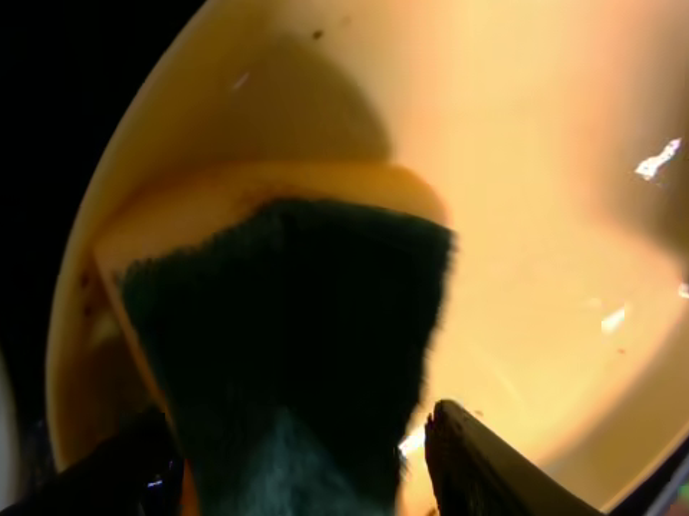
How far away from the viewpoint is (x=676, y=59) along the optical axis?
117 millimetres

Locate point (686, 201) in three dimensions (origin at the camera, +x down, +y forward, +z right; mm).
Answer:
(-16, 140, 97)

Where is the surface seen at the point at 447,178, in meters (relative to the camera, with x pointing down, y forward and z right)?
(-0.017, 0.104, 0.022)

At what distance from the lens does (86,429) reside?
0.263 feet

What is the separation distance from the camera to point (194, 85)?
7.2 cm

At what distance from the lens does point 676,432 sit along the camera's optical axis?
163 mm

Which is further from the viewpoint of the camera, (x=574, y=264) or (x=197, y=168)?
(x=574, y=264)

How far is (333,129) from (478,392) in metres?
0.09

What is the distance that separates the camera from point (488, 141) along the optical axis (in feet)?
0.34

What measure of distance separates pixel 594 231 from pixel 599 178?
16 millimetres

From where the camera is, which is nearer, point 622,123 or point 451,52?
point 451,52

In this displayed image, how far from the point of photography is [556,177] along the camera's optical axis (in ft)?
0.38

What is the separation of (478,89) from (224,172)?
0.181 ft

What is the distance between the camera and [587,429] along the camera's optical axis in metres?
0.17

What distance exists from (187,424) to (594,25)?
113 mm

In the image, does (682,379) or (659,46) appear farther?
(682,379)

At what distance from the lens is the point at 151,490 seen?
78mm

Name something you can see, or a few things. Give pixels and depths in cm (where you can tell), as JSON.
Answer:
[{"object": "sponge", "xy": [290, 357]}, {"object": "yellow plate", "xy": [533, 187], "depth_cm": 11.5}]
